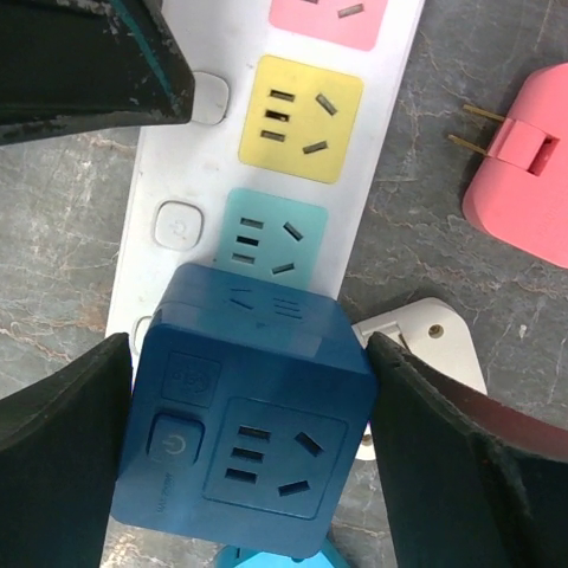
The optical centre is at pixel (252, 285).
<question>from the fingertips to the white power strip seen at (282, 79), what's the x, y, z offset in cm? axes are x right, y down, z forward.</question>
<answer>(1.1, -8.1, 1.0)</answer>
